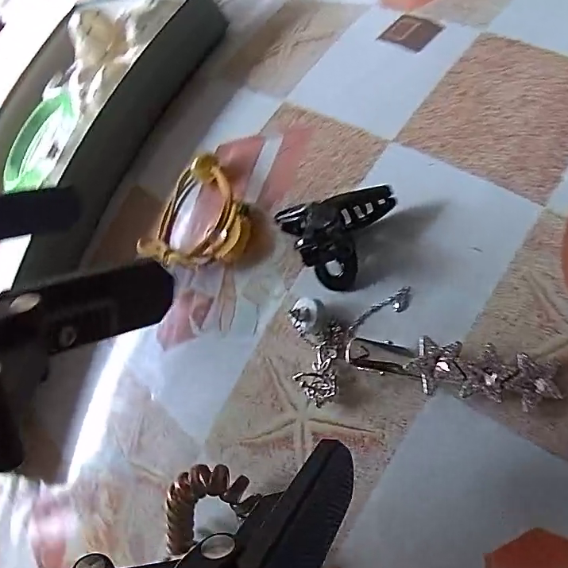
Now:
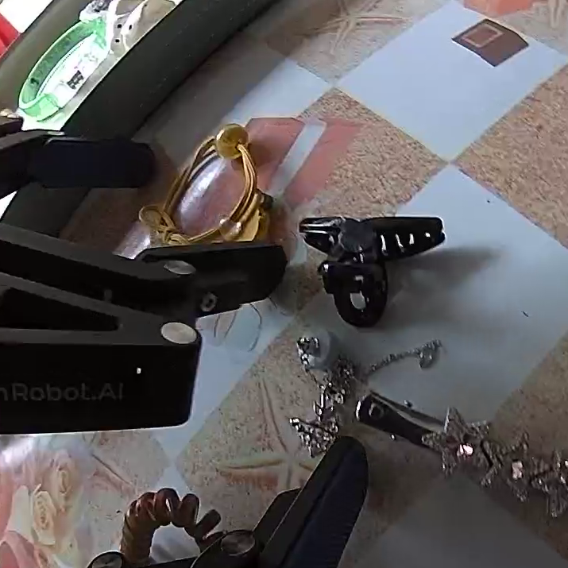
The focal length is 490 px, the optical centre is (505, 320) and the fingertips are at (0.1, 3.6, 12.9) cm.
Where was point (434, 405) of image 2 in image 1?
[411, 339]
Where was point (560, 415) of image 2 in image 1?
[521, 326]
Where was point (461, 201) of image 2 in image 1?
[406, 169]
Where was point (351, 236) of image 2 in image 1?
[317, 216]
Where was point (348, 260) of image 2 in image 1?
[318, 236]
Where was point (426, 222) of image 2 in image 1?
[378, 191]
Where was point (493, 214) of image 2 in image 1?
[435, 174]
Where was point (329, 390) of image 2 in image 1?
[323, 348]
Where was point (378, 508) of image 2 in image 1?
[380, 443]
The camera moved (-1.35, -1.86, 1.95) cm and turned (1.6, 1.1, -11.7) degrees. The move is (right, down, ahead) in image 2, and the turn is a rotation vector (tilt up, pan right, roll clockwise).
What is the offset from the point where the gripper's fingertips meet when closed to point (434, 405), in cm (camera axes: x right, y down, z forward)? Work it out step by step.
In image 1: (411, 339)
Lens distortion: small
Corrected for the turn = (411, 339) rotated by (-1.6, -1.1, 11.7) degrees = (398, 332)
Parallax in y = 332 - 405 = -73 px
Pixels from centre = 332 - 320 = 12 px
Depth = (focal length * move down - pixels from centre * move ahead) / parallax = (490 * (-1.86) - 12 * 1.95) / (-73) = (-911.4 - 23.4) / (-73) = -934.8 / (-73) = 12.8 cm
Right of the camera = (x - centre x) * depth / focal length = (434 - 505) * 12.8 / 490 = -1.9 cm
Down from the camera = (y - centre y) * depth / focal length = (405 - 320) * 12.8 / 490 = 2.2 cm
Offset = (right, down, depth) - fingertips = (-1.9, 2.2, 12.8) - (0.1, 3.6, 12.9) = (-2.0, -1.4, -0.1) cm
If I closed now, would that point be between the fingertips? maybe
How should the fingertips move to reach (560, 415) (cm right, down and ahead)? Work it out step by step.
In image 1: (521, 326)
Lens distortion: small
Corrected for the turn = (521, 326) rotated by (-1.6, -1.1, 11.7) degrees = (509, 342)
Parallax in y = 342 - 415 = -73 px
Pixels from centre = 342 - 320 = 22 px
Depth = (focal length * move down - pixels from centre * move ahead) / parallax = (490 * (-1.86) - 22 * 1.95) / (-73) = (-911.4 - 42.9) / (-73) = -954.3 / (-73) = 13.1 cm
Right of the camera = (x - centre x) * depth / focal length = (560 - 505) * 13.1 / 490 = 1.5 cm
Down from the camera = (y - centre y) * depth / focal length = (415 - 320) * 13.1 / 490 = 2.5 cm
Offset = (right, down, depth) - fingertips = (1.5, 2.5, 13.1) - (0.1, 3.6, 12.9) = (1.4, -1.1, 0.2) cm
If I closed now, would that point be between the fingertips? yes
